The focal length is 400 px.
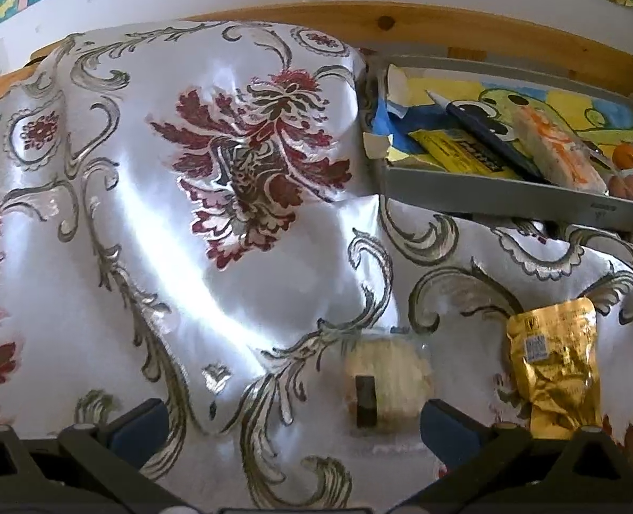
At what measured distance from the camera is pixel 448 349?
21.0cm

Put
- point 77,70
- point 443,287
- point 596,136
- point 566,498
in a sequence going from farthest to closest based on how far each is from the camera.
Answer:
point 596,136 > point 77,70 > point 443,287 > point 566,498

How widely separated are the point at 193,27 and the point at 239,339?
0.292 m

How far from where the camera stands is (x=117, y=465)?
6.7 cm

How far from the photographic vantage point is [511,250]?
193 millimetres

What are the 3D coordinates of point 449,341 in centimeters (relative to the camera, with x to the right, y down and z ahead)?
(7.6, 4.6, 21.1)

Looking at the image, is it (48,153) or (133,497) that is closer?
(133,497)

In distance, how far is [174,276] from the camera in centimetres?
19.8

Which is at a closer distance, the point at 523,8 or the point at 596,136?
the point at 596,136

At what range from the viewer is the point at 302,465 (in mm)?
164

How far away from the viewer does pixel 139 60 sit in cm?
27.6

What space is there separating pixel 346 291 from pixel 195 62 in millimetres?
226

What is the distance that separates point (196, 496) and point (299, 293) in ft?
0.392

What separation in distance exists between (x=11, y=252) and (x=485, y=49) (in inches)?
20.84

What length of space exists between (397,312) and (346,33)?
365 mm

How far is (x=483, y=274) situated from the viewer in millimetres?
196

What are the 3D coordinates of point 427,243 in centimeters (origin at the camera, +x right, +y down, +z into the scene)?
(6.0, -0.8, 20.9)

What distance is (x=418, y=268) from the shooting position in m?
0.211

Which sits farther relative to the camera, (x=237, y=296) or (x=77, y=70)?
(x=77, y=70)

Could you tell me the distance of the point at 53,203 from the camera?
21.8 cm

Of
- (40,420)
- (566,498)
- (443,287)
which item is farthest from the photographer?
(443,287)

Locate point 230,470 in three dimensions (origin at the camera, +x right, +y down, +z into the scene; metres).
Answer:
(-0.039, 0.098, 0.160)

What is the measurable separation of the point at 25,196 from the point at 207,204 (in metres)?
0.129
